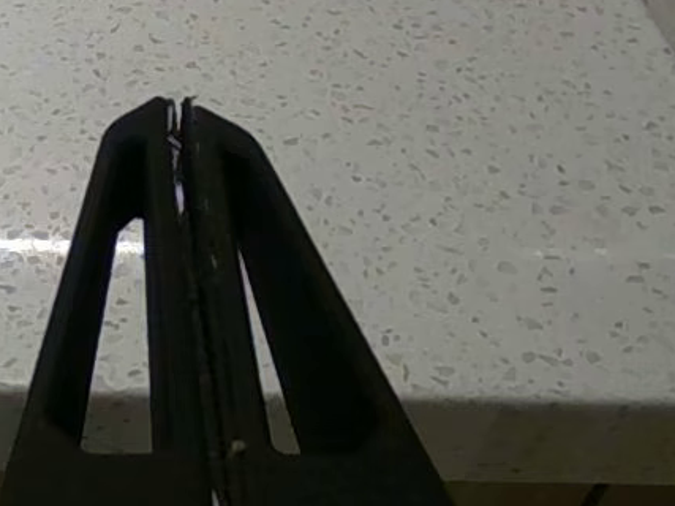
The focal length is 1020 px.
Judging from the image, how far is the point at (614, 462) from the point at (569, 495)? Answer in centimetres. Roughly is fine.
4 cm
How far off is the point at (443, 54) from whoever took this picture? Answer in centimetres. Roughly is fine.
33 cm
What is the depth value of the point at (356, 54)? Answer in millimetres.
330 mm
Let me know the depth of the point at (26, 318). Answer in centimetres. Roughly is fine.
24 cm
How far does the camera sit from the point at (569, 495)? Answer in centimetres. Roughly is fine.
30 cm
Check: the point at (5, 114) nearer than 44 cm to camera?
yep
